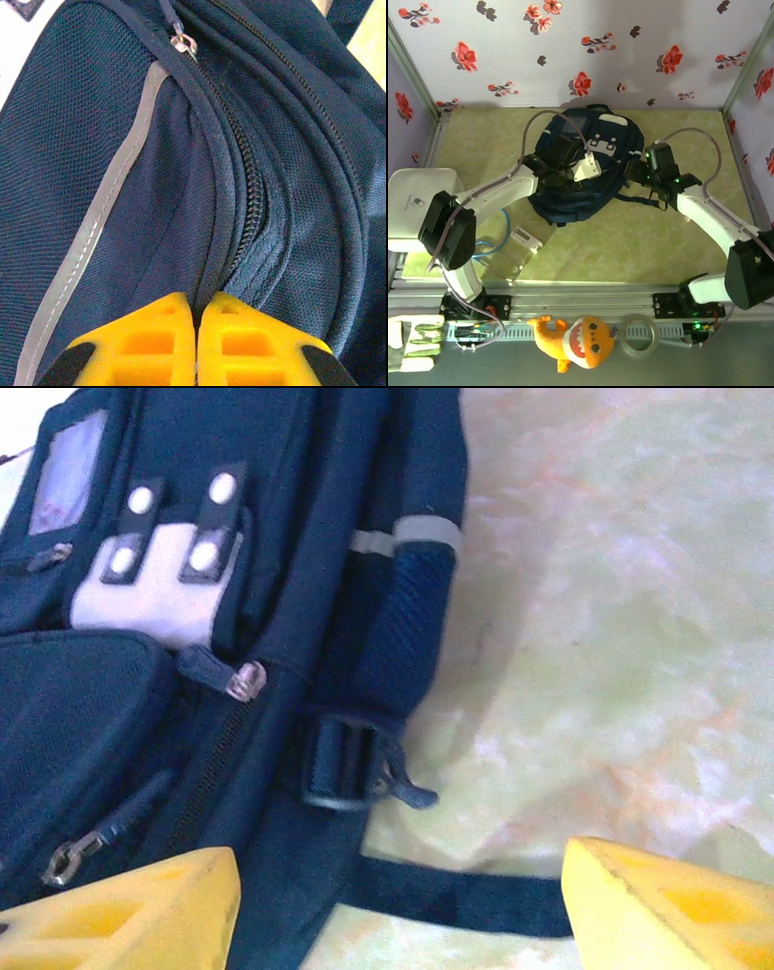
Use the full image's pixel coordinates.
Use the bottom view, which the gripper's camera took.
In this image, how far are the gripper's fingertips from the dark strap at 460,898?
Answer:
Estimated at 14.3 cm.
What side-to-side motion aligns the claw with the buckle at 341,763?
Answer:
I'd say 2.0 cm left.
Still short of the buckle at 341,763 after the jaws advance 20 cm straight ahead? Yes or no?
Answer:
no
